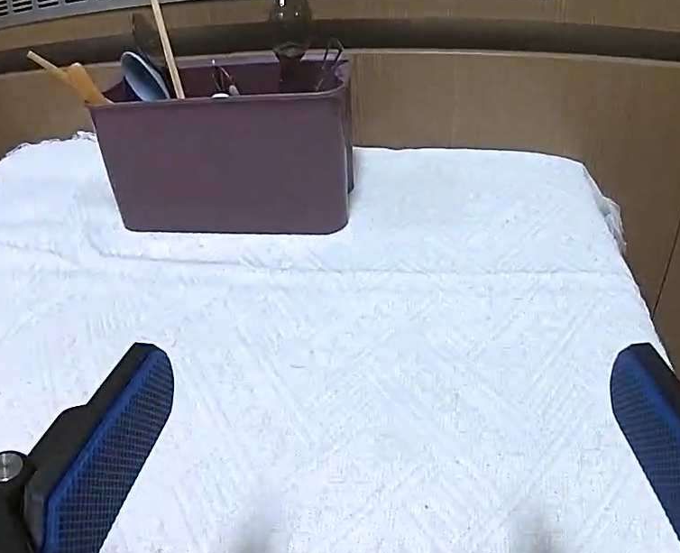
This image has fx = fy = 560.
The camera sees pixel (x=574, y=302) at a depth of 30.9 centimetres.
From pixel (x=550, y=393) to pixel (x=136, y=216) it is 31.3 centimetres.
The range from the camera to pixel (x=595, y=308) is 30.3 centimetres.
